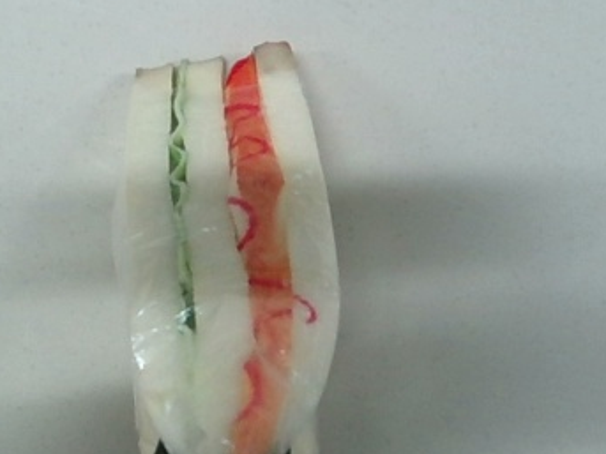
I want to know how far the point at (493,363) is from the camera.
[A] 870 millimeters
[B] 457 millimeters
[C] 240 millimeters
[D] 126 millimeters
[C]
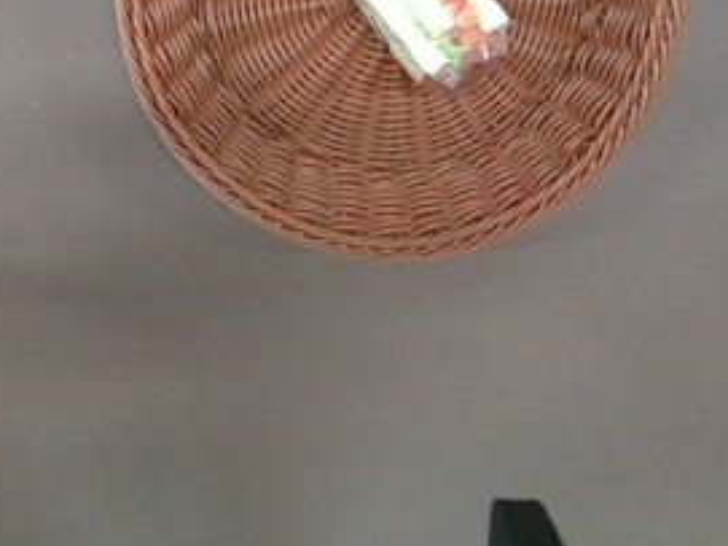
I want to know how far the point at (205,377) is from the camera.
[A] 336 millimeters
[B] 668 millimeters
[B]
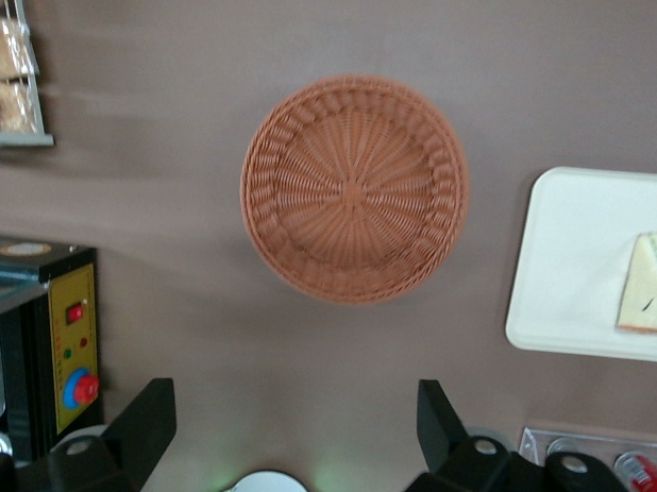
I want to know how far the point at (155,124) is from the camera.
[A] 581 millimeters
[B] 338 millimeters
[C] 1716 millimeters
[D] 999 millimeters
[A]
